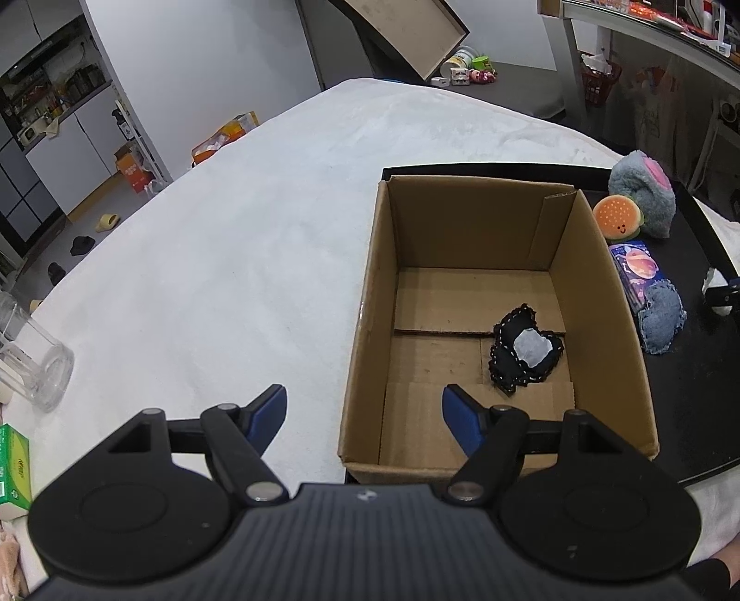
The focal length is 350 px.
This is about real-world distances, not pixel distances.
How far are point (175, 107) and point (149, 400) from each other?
4.693 feet

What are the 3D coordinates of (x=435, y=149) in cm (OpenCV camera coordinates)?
(10.2, -22.9, 45.2)

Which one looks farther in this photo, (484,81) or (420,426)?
(484,81)

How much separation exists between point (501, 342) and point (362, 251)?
0.580ft

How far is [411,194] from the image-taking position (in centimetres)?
24.8

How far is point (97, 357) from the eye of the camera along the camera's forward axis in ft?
1.162

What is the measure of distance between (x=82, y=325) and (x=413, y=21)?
1.003 meters

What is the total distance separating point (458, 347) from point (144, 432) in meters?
0.228

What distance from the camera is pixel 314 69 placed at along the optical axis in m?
1.491

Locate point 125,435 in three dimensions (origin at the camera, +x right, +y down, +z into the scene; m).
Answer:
(-0.063, 0.034, 0.070)

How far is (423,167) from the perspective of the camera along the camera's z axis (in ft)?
1.203

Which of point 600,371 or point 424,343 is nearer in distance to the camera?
point 600,371

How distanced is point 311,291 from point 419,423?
17.1 centimetres

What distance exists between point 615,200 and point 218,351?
434 millimetres

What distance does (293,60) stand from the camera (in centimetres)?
138.5

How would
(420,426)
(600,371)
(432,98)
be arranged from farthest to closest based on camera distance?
(432,98), (420,426), (600,371)

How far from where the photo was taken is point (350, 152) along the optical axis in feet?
1.614

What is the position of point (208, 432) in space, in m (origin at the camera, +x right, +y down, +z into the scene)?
(-0.041, 0.032, 0.079)

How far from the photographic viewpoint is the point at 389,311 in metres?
0.252

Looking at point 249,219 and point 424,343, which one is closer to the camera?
point 424,343

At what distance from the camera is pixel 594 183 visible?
13.15 inches

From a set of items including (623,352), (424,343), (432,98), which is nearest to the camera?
(623,352)

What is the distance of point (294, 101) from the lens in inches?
60.11
